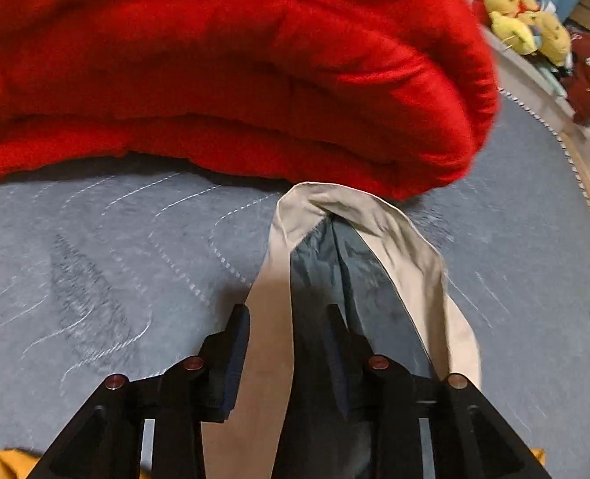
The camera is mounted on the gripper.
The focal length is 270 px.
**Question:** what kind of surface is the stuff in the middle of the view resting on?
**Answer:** It's a grey-blue fabric surface with pale stitch-like wavy lines.

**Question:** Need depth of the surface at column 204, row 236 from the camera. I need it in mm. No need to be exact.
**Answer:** About 201 mm.

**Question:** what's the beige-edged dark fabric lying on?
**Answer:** a grey-blue patterned fabric

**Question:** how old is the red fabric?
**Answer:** can't tell from the photo

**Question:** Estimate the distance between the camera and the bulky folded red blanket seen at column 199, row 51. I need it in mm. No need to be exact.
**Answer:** About 95 mm.

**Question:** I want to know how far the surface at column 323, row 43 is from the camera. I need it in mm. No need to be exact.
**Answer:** About 88 mm.

